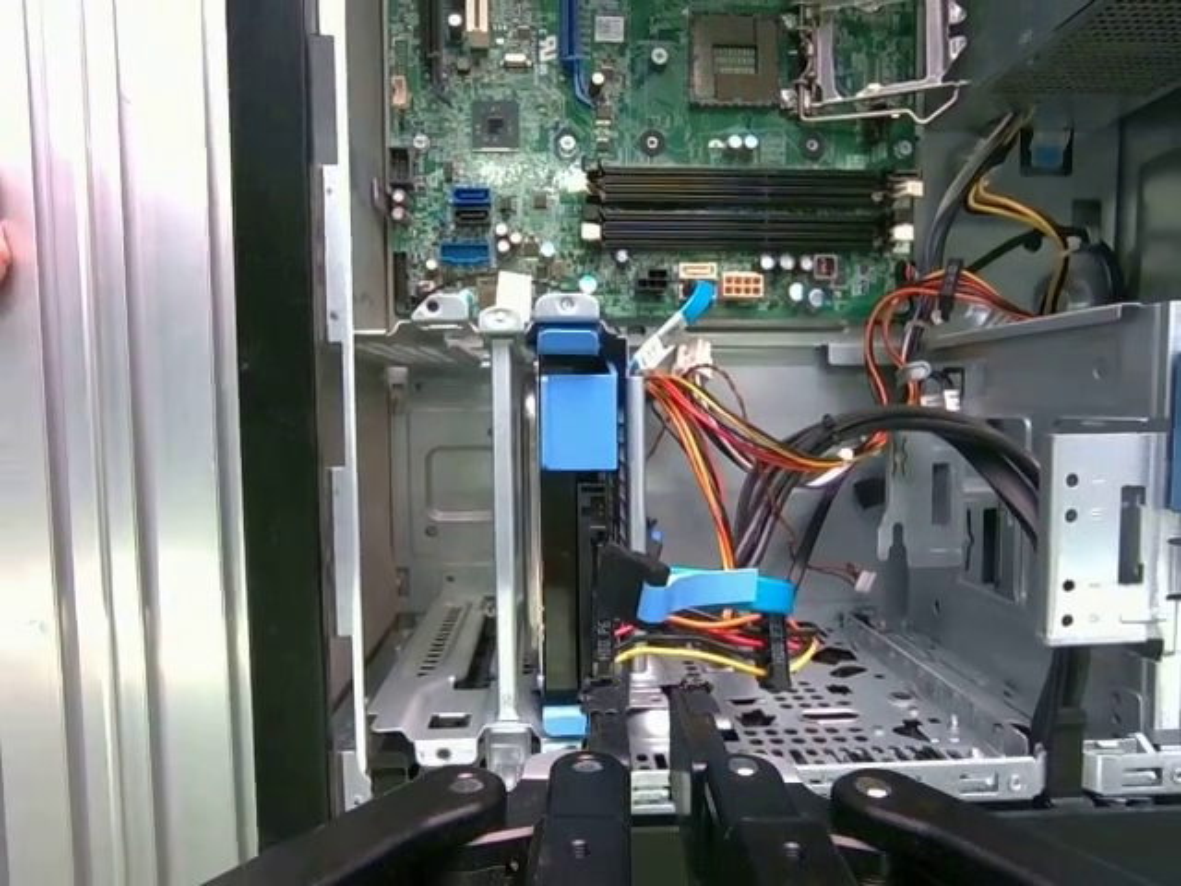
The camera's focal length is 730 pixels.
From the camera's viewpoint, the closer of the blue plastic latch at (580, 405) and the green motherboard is the blue plastic latch.
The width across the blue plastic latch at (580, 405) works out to 2.1 centimeters.
